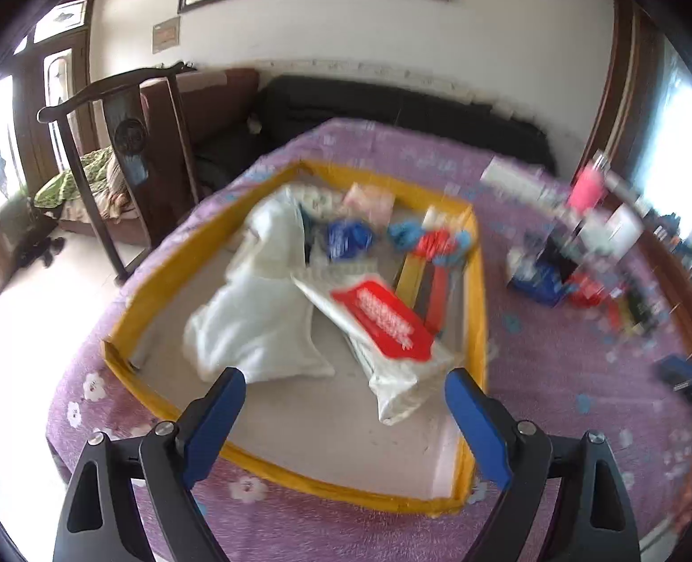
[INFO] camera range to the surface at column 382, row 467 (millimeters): 132
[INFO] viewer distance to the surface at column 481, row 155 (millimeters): 658
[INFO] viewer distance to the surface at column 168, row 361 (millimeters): 158
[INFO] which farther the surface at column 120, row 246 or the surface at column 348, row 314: surface at column 120, row 246
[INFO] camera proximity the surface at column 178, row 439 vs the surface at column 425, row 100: surface at column 178, row 439
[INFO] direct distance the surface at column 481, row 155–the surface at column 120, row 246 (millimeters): 1946
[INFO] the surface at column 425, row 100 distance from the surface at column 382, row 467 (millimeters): 1650
